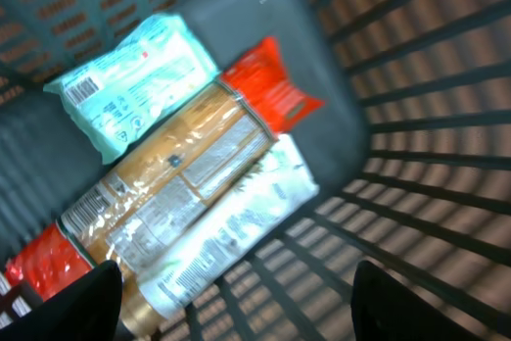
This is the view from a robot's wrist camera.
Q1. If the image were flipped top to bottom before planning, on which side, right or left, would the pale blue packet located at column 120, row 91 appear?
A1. left

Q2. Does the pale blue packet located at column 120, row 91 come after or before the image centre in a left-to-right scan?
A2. before

